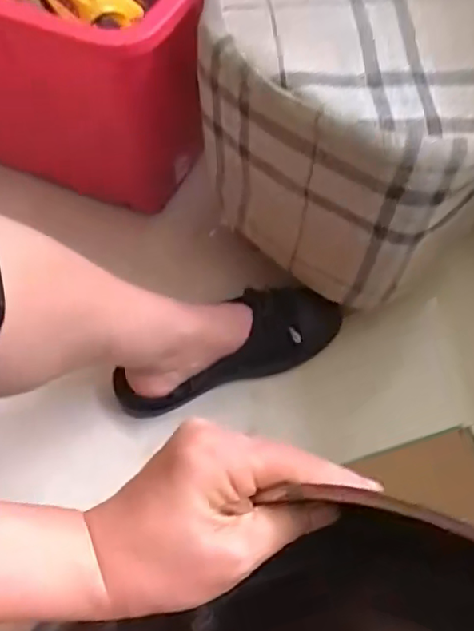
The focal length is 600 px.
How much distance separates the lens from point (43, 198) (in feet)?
2.602

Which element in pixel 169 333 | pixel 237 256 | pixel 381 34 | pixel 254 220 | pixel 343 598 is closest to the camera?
pixel 343 598

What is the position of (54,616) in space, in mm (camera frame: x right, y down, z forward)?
(-75, 124, 233)

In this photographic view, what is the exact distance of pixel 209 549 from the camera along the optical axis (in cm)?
23.7

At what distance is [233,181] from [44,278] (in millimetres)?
253

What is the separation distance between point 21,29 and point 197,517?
0.444 meters

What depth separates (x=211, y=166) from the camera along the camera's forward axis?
2.013ft

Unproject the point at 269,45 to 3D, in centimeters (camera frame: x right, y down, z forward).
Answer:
(2.4, -19.8, 47.8)

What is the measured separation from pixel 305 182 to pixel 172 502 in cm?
33.7

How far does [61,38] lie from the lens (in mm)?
508

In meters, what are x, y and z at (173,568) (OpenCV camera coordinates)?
(-0.026, 0.105, 0.235)

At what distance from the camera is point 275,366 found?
62.4 centimetres

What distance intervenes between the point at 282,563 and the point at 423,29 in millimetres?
411

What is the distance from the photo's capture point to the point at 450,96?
1.474 feet

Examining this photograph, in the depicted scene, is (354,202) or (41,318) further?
(354,202)

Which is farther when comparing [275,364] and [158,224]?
[158,224]

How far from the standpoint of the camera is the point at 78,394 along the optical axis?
64.4cm

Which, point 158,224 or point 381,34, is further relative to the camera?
point 158,224

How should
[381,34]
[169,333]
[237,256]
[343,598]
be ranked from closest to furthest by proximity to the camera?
[343,598] < [381,34] < [169,333] < [237,256]

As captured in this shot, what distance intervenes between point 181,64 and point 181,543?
0.423 m

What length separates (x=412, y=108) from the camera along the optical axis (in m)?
0.435

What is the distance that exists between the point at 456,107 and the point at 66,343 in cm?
32.2

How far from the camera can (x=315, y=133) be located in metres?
0.455
